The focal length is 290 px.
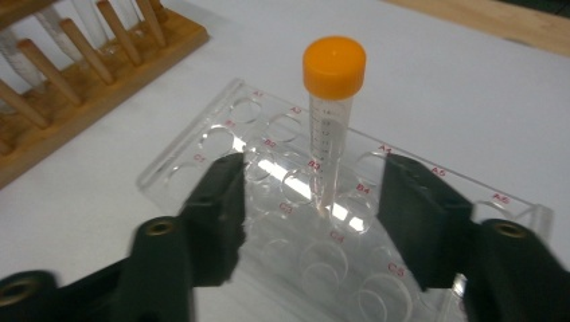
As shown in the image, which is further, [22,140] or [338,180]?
[22,140]

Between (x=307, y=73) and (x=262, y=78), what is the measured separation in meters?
0.18

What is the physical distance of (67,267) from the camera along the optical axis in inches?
7.30

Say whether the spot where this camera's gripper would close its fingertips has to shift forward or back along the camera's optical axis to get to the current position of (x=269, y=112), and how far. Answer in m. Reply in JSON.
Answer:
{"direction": "forward", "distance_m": 0.040}

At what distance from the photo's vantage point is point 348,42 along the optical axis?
0.10 meters

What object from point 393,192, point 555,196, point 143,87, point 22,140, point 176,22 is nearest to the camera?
point 393,192

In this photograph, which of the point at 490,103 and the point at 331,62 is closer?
the point at 331,62

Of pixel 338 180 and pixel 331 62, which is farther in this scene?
pixel 338 180

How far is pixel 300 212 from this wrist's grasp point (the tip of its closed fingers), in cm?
1.8

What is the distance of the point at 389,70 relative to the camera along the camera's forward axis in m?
0.26

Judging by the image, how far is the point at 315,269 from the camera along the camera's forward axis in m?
0.11

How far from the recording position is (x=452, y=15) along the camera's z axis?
328 millimetres

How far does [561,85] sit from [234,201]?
29.5 cm

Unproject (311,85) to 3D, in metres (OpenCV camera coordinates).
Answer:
(0.009, -0.025, 0.098)

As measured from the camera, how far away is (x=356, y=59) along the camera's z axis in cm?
9.3

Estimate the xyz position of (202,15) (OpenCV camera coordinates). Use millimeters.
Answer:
(-93, -165, 329)

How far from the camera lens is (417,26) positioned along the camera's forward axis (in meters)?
0.29

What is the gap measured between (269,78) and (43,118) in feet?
0.60

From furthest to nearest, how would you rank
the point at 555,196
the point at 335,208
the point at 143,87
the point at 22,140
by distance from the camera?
the point at 143,87 > the point at 22,140 > the point at 555,196 > the point at 335,208

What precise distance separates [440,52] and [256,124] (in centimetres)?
21.4

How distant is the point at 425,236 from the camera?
74 millimetres

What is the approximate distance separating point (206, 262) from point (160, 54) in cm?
25.6

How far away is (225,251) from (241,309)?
11.4 centimetres

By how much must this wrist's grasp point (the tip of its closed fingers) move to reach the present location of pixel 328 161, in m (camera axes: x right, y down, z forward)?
(0.011, -0.006, 0.019)

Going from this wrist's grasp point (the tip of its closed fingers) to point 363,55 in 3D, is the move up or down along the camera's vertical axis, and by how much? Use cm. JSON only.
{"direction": "up", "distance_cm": 4.1}

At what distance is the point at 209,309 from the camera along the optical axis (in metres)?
0.17

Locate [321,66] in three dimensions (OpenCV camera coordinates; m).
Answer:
(0.012, -0.030, 0.093)
